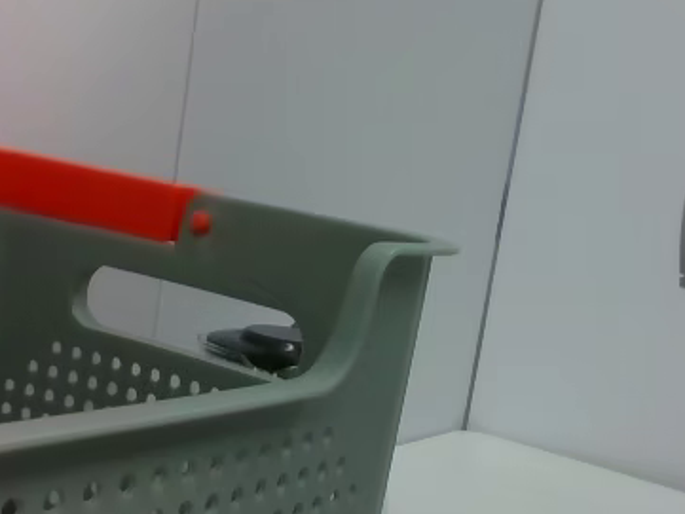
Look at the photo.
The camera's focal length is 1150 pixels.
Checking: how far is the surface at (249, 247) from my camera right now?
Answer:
It's roughly 42.8 cm from the lens.
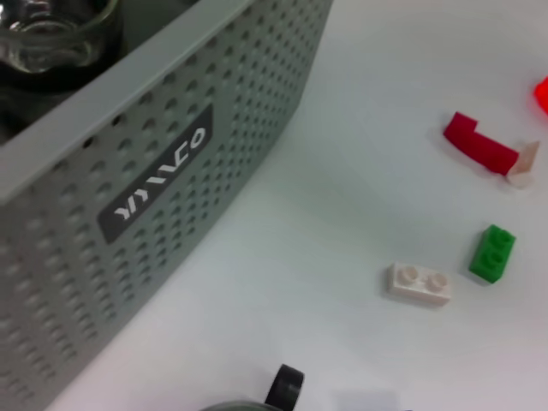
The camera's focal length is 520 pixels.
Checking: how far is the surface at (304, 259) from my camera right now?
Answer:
It's roughly 28.9 cm from the lens.
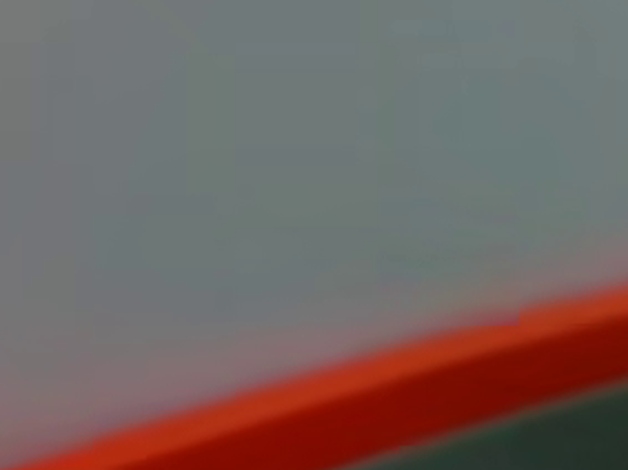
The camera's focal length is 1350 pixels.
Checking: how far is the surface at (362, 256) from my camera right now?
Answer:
It's roughly 26.6 cm from the lens.
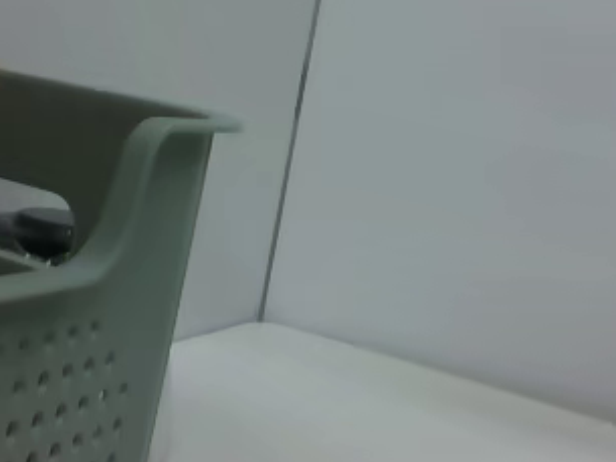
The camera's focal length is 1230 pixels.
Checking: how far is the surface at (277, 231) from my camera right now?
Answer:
It's roughly 96.1 cm from the lens.
